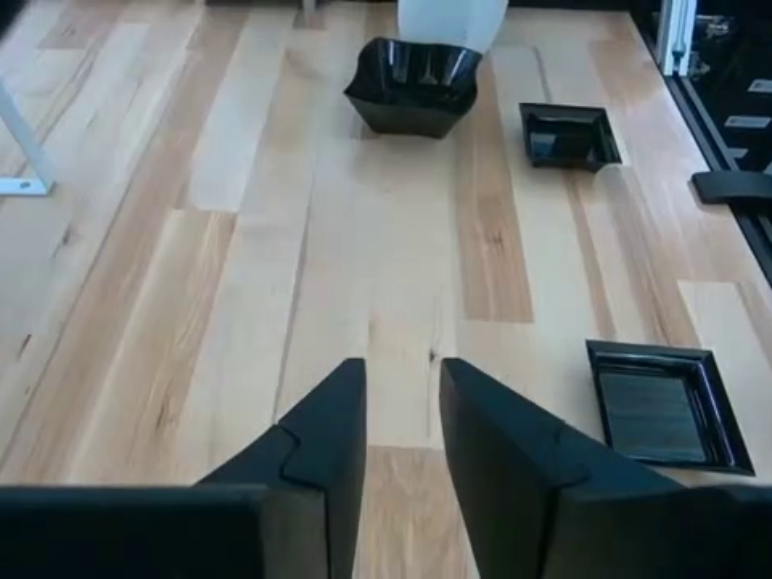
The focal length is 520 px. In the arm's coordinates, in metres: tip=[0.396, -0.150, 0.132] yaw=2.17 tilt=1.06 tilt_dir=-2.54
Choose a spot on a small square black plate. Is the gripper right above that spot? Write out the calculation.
Small square black plate: pixel (665, 404)
Where the gripper would land: (391, 557)
Offset right in the image: about 0.136 m
Offset up in the image: about 0.066 m
Image right, in the arm's axes = (cos(yaw), sin(yaw)) = (cos(2.17), sin(2.17)) = (-0.564, 0.826)
Image up, in the arm's axes = (-sin(yaw), cos(yaw)) = (-0.826, -0.564)
Move = offset right * image right + offset up * image up = 0.136 * (-0.564, 0.826) + 0.066 * (-0.826, -0.564) = (-0.131, 0.075) m
New position = tip + move = (0.396, -0.150) + (-0.131, 0.075) = (0.265, -0.075) m
Distance to move = sqrt((-0.131)^2 + 0.075^2) = 0.151 m
Lined up (within 0.02 m)? 0.151 >= 0.02, so no
